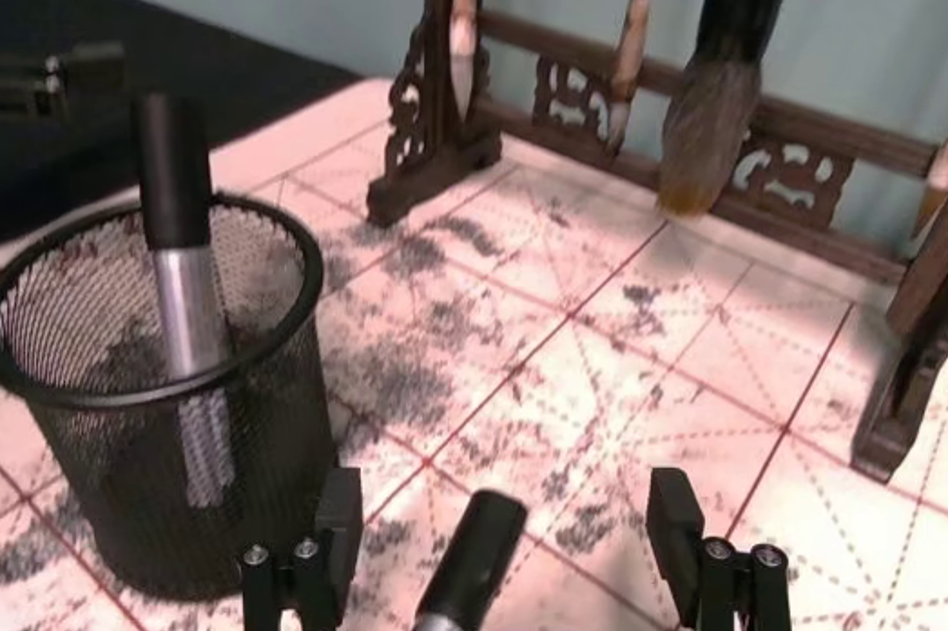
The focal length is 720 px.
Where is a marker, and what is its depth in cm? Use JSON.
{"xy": [461, 570], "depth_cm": 21.4}
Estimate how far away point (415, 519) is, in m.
0.24
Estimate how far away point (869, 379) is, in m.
0.30
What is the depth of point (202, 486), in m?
0.19
